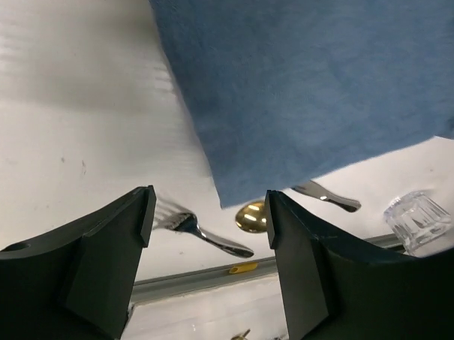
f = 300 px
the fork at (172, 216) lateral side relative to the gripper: left
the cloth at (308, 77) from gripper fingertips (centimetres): 10.3
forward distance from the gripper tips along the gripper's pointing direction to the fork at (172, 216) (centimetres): 4.2
